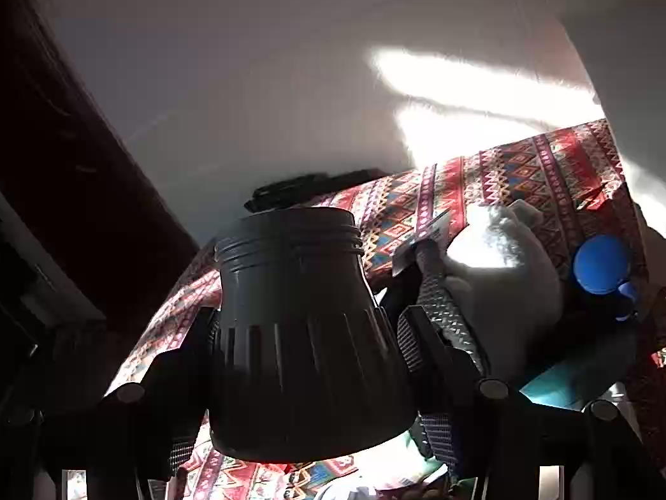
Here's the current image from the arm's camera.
Q: Picture this frame reflected across its horizontal center line. On which side of the blue ball, left or right, does the dark ribbed cup land?
A: left
Q: In the OpenGL convention, where the camera looks down the negative z axis, which object has a z value nearer to zero, the dark ribbed cup or the blue ball?
A: the dark ribbed cup
Q: If the picture were rotated 90 degrees to the right, would the blue ball sit below or above the dark ribbed cup?
A: below
Q: Suppose we store range-from-camera for the dark ribbed cup and the blue ball. Which gets the minimum of the two ranges, the blue ball or the dark ribbed cup?
A: the dark ribbed cup
